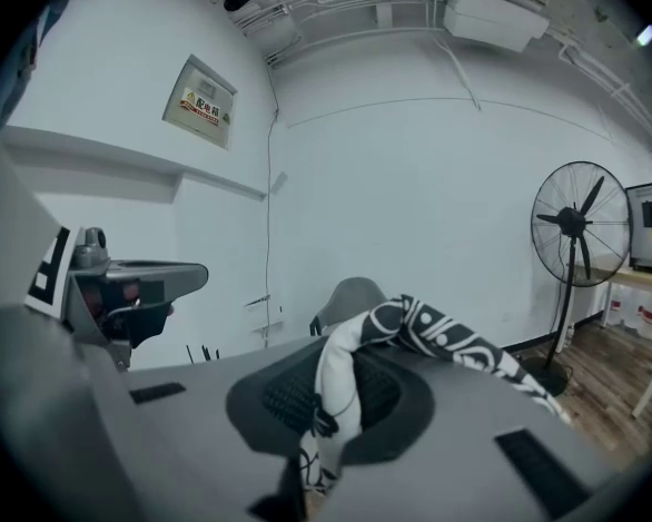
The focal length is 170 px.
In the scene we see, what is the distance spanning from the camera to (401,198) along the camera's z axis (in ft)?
3.454

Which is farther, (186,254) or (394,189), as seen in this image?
(394,189)

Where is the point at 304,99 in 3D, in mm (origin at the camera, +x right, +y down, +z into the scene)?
(-212, -1456, 1152)

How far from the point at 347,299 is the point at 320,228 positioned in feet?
1.829

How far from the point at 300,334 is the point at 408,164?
1598 mm

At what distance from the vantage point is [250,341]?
3.478ft

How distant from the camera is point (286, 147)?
125.4cm

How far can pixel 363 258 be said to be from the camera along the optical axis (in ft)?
3.873

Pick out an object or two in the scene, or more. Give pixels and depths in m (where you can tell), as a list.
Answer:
- fabric (445,337)
- chair (356,298): 1.046 m

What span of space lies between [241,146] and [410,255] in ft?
4.545

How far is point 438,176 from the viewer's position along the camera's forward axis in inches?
37.45

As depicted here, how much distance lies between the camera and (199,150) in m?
0.676

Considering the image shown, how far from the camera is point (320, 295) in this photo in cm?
130.8

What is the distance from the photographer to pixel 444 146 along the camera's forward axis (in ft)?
2.955

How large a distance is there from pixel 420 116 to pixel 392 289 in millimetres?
1342

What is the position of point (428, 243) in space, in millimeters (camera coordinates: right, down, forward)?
(703, -118, 1034)

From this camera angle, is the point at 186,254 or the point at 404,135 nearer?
the point at 186,254
